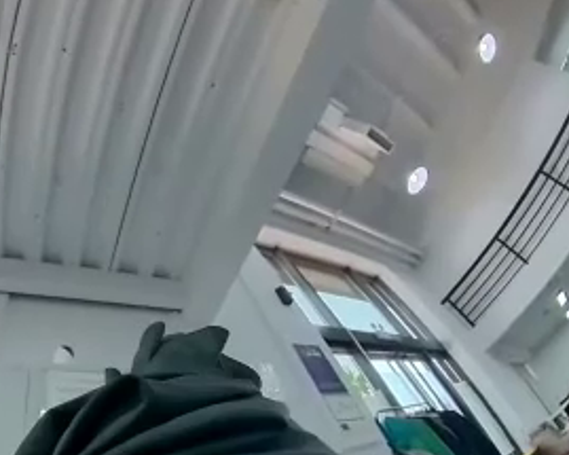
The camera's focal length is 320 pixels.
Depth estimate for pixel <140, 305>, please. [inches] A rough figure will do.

approx. 69 in

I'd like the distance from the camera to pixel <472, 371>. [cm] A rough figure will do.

approx. 450 cm

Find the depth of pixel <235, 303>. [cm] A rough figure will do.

approx. 233 cm

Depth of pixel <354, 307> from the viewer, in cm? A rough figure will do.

approx. 442 cm

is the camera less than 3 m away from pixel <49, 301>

yes

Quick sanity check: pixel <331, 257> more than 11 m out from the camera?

no

